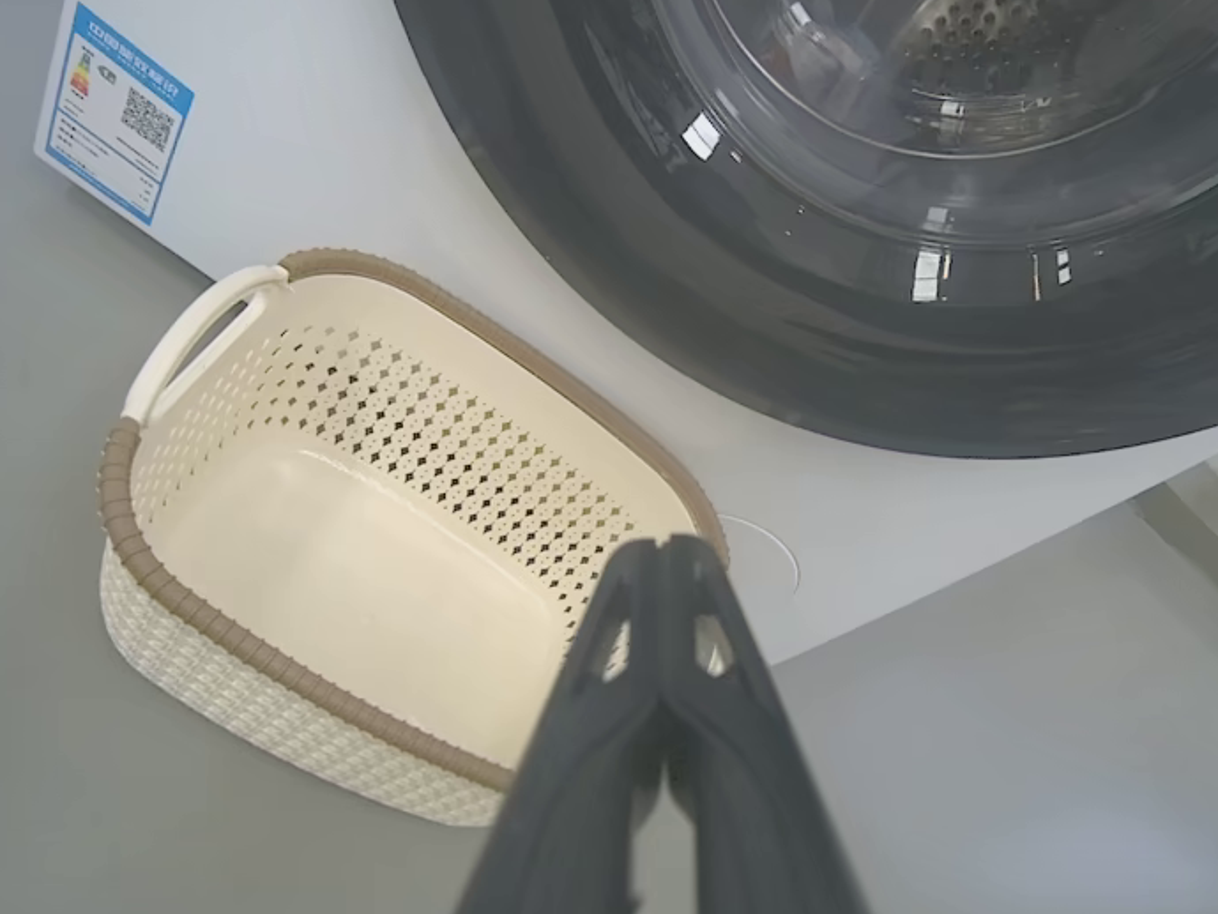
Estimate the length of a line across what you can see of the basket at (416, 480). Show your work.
Physical size ≈ 23.8 cm
Edges: (236, 734), (517, 339)
Size in pixels = √((517 - 236)² + (734 - 339)²) = 485 px
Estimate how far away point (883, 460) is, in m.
0.502
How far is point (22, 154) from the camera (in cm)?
49.2
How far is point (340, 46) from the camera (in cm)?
39.7
